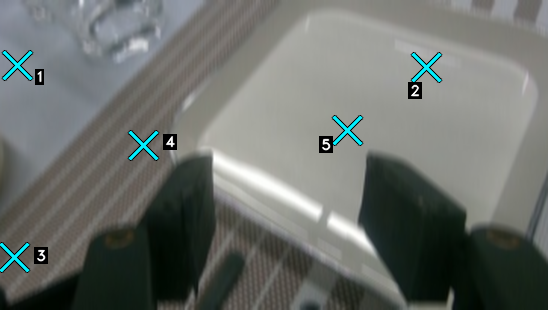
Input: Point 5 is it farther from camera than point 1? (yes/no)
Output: No
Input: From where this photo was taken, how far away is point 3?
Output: About 153 mm from the camera.
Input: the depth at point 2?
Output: Looks like 183 mm.
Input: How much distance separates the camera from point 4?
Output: Around 178 mm.
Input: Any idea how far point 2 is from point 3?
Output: Close to 233 mm.
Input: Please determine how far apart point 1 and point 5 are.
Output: Around 234 mm, point to point.
